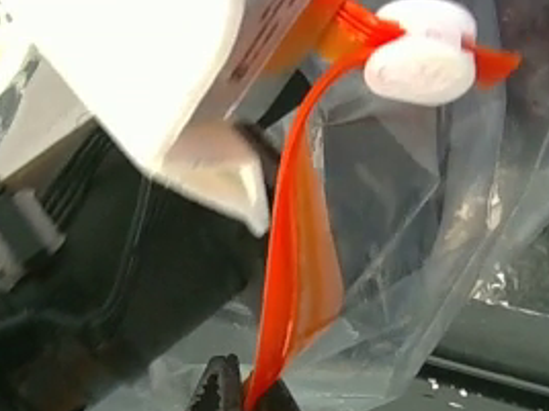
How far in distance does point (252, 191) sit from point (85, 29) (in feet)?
0.16

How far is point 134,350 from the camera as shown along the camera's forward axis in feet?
0.58

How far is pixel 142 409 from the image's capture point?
1.547 feet

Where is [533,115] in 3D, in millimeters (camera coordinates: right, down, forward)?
(95, -32, 299)

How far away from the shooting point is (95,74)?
0.389ft

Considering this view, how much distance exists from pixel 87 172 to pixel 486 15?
0.18 m

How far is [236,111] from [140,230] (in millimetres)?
38

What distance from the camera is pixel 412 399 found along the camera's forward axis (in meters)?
0.37

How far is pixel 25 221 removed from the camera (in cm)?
16.9

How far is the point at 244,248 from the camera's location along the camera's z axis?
182mm

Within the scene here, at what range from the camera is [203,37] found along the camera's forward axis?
0.374 ft

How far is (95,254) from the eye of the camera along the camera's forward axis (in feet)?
0.56

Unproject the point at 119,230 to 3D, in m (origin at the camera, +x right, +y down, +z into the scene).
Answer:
(-0.033, 0.005, 0.171)

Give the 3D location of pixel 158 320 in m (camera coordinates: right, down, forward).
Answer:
(-0.026, 0.026, 0.177)

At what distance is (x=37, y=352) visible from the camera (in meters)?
0.17
